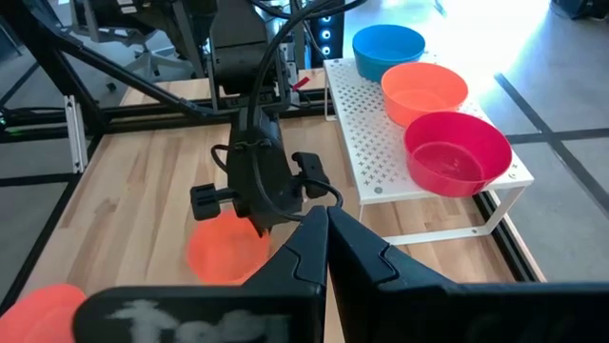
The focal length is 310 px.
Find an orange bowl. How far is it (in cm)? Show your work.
Pixel: (423, 87)
Endpoints: (384, 102), (459, 76)
Apparent size = √((459 - 384)² + (102 - 76)²) = 79 px
Real size ≈ 11.7 cm
Depth = focal length · real size / apparent size = 310 · 11.7 / 79 = 45.9 cm
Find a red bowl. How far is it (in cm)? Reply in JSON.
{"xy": [458, 148], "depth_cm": 40.9}
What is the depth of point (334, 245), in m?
0.089
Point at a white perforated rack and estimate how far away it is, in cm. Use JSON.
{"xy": [373, 134], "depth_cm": 44.3}
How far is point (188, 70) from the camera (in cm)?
227.4
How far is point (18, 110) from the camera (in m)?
0.723
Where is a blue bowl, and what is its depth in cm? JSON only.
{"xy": [387, 44], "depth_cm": 55.4}
